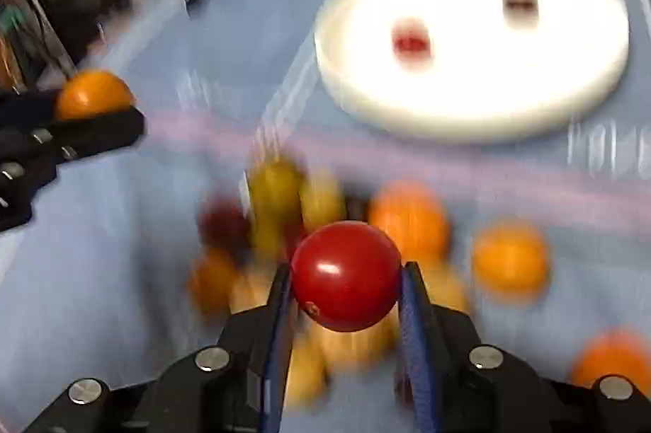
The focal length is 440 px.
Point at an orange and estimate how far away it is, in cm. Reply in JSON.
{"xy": [615, 363], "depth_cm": 15.5}
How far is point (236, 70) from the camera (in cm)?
41.8
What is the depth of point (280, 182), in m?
0.261
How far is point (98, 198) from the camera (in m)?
0.369
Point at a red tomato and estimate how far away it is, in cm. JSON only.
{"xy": [346, 274], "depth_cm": 10.9}
